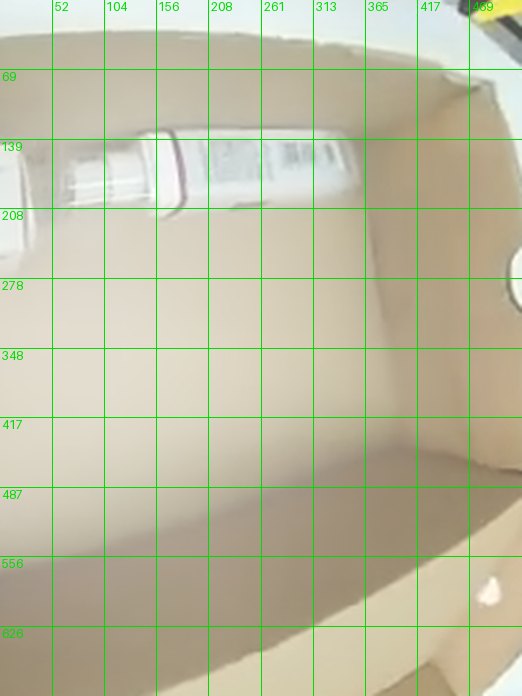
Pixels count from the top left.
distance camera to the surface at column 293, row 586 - 15.5 centimeters
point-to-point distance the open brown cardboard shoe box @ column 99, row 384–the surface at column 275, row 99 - 11.7 centimeters
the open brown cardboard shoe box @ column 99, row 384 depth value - 18.9 centimeters
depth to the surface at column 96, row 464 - 18.9 centimeters
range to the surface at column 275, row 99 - 17.0 centimeters
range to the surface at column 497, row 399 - 20.3 centimeters
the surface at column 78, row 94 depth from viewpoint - 13.5 centimeters
